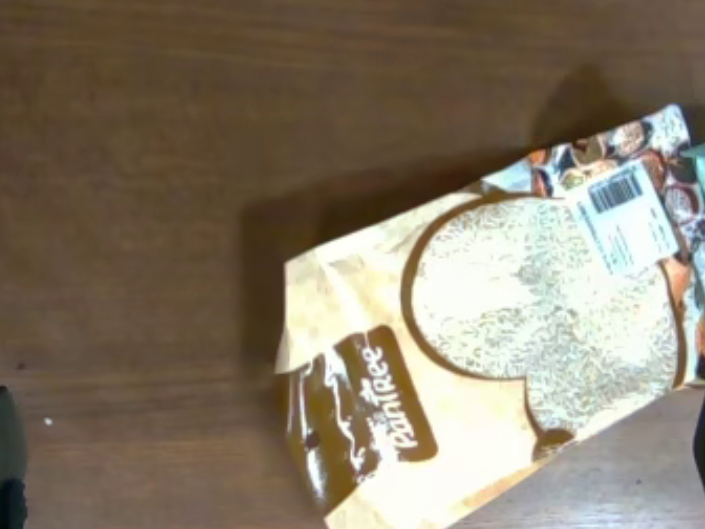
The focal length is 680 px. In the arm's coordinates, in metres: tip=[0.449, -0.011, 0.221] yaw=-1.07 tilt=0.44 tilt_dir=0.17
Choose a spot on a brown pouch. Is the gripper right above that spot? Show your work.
Brown pouch: pixel (496, 322)
Going straight down, the gripper lands at: (288, 232)
Error right in the image ≈ 0.098 m
Error up in the image ≈ -0.042 m
Image right, in the arm's axes = (cos(yaw), sin(yaw)) = (cos(-1.07), sin(-1.07)) = (0.480, -0.877)
Image up, in the arm's axes = (-sin(yaw), cos(yaw)) = (0.877, 0.480)
Move = error right × image right + error up × image up = 0.098 × (0.480, -0.877) + (-0.042) × (0.877, 0.480) = (0.010, -0.106) m
Target = tip + move = (0.449, -0.011) + (0.010, -0.106) = (0.459, -0.117) m
Length of the move = √(0.010² + (-0.106)²) = 0.106 m
Lined up (within 0.02 m)? 0.106 ≥ 0.02, so no
